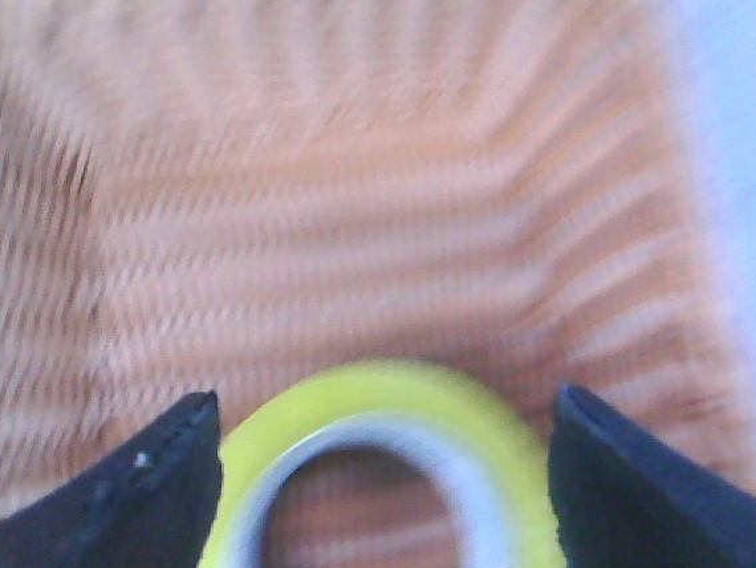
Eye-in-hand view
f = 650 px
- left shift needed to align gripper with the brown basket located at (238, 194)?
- Yes
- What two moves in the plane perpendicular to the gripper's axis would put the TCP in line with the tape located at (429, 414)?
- Move 1.4 cm to the right and 2.8 cm down.
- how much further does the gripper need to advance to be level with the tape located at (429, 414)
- About 6.1 cm, forward only.
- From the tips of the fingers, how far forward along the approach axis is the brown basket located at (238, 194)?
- Looks like 14.1 cm.
